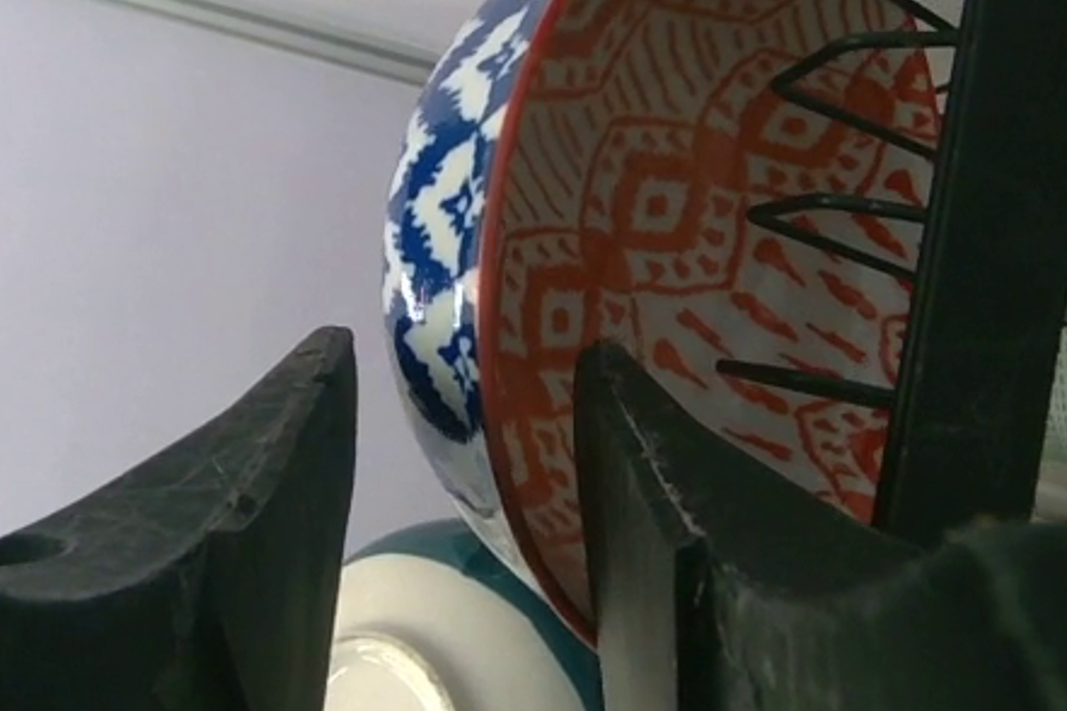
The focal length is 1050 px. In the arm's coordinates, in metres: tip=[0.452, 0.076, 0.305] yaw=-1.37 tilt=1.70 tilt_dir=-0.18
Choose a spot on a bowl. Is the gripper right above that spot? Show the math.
Bowl: pixel (606, 131)
Going straight down, the gripper lands at: (462, 350)
Gap right in the image ~ 0.027 m
Gap up in the image ~ 0.032 m
Image right, in the arm's axes = (cos(yaw), sin(yaw)) = (cos(-1.37), sin(-1.37)) = (0.199, -0.980)
Image up, in the arm's axes = (-sin(yaw), cos(yaw)) = (0.980, 0.199)
Move = gap right * image right + gap up * image up = 0.027 * (0.199, -0.980) + 0.032 * (0.980, 0.199) = (0.037, -0.020) m
Target = tip + move = (0.452, 0.076) + (0.037, -0.020) = (0.489, 0.056) m
Length of the move = sqrt(0.037**2 + (-0.020)**2) = 0.042 m
Lined up (within 0.02 m)? 0.042 >= 0.02, so no
